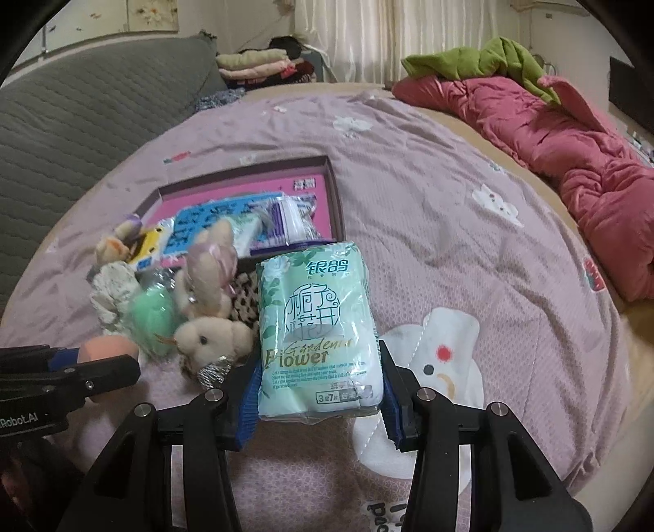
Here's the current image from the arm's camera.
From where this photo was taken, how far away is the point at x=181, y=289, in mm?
around 166 millimetres

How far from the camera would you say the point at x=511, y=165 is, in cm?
around 43.5 centimetres

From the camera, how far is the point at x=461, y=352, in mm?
around 156 millimetres

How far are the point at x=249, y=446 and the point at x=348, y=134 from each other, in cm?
around 53.0 centimetres

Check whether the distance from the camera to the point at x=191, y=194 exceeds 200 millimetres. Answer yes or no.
yes

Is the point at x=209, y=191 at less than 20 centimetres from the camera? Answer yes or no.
no

